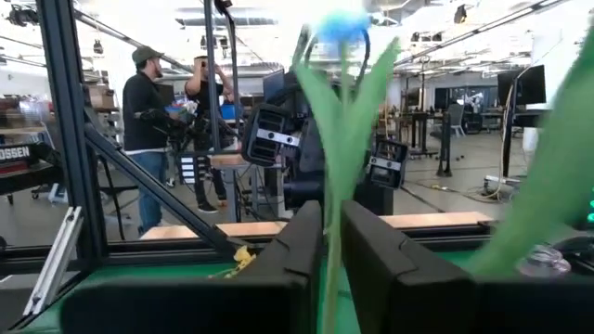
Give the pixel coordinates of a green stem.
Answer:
[331, 277]

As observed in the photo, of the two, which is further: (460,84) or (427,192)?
(460,84)

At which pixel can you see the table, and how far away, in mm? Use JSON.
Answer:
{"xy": [232, 160], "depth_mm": 1820}

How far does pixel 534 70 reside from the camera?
10.396 ft

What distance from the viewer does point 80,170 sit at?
1.527 ft

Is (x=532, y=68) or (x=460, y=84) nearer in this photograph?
(x=532, y=68)

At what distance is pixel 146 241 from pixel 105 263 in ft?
0.25

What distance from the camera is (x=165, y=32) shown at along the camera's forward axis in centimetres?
454.6

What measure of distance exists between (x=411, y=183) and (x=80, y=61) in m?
4.20

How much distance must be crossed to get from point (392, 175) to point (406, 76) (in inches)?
200.57

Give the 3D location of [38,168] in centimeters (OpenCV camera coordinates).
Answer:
(-56.5, 0.7, 65.7)

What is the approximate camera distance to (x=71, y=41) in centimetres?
44.5

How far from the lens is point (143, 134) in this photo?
6.018 ft

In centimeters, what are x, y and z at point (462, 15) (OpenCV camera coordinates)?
(249.3, -223.1, 443.7)

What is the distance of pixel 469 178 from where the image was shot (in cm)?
416.7

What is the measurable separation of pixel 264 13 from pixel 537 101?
367.1 centimetres

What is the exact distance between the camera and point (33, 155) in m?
0.65

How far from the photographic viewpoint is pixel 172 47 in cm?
459.5

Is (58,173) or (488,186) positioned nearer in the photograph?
(58,173)
